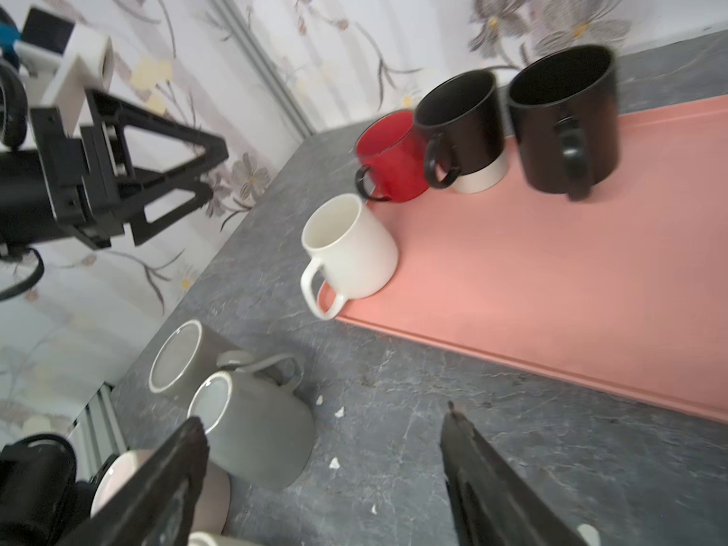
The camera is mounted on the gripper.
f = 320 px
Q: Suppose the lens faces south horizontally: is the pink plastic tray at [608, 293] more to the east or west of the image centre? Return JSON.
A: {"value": "west"}
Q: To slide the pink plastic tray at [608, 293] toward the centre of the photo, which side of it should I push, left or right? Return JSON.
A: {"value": "right"}
